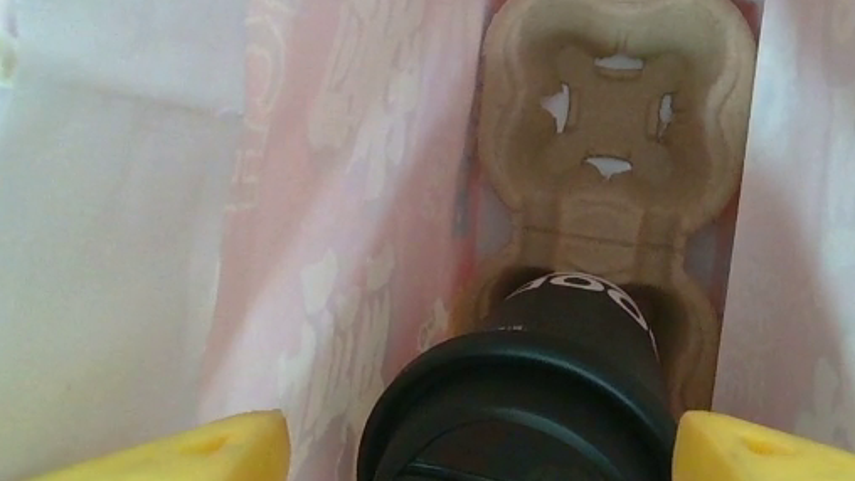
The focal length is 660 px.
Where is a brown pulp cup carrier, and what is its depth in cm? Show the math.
Position in the image: (618, 152)
Edge pixels: (482, 172), (735, 200)
Size in the image = √((735 - 482)² + (200 - 172)²) = 255 px
Real size ≈ 9.8 cm
Distance from the camera = focal length × real size / size in the image = 660 × 9.8 / 255 = 25.4 cm
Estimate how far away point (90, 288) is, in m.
0.075
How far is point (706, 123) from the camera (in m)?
0.245
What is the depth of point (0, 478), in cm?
6.7
